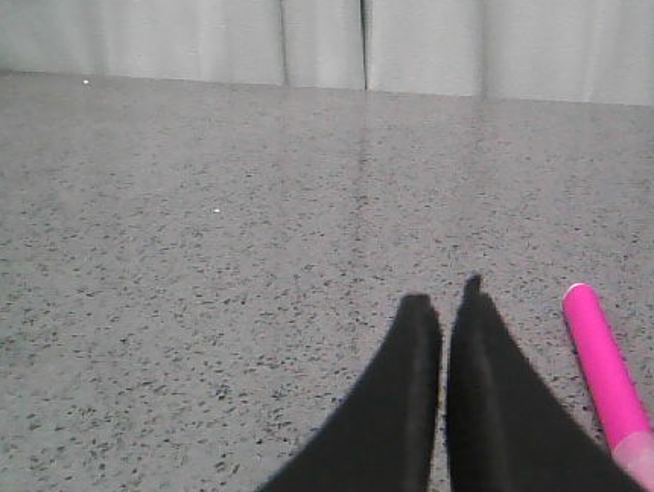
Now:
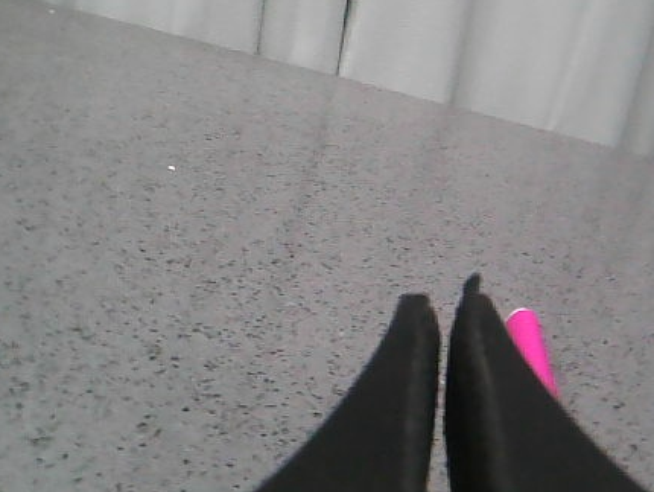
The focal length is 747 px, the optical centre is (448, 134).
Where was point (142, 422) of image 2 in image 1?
[219, 462]
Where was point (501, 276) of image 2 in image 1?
[554, 255]
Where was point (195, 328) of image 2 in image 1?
[258, 361]
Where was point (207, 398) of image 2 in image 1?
[279, 427]
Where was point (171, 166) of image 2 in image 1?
[216, 209]
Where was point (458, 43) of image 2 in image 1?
[478, 33]
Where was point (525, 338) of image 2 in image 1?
[584, 313]
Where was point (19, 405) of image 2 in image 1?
[102, 466]
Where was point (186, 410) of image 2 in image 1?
[260, 442]
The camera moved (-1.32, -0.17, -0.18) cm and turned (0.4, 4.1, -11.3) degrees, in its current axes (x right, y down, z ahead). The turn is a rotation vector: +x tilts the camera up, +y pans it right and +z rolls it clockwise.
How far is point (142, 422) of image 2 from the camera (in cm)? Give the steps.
Same point in image 1: (219, 462)
Lens distortion: small
With the camera's turn undone = (219, 462) rotated by (-0.4, -4.1, 11.3) degrees = (96, 419)
Disparity in x = 96 - 142 = -46 px
Pixels from centre = 96 - 448 = -352 px
Depth = (focal length * move right - pixels from centre * move ahead) / disparity = (747 * (-1.32) - (-352) * (-0.18)) / (-46) = (-986.04 - 63.36) / (-46) = -1049.4 / (-46) = 22.8 cm
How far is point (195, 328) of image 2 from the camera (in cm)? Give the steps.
Same point in image 1: (258, 361)
Lens distortion: small
With the camera's turn undone = (258, 361) rotated by (-0.4, -4.1, 11.3) degrees = (157, 324)
Disparity in x = 157 - 195 = -38 px
Pixels from centre = 157 - 448 = -291 px
Depth = (focal length * move right - pixels from centre * move ahead) / disparity = (747 * (-1.32) - (-291) * (-0.18)) / (-38) = (-986.04 - 52.38) / (-38) = -1038.42 / (-38) = 27.3 cm
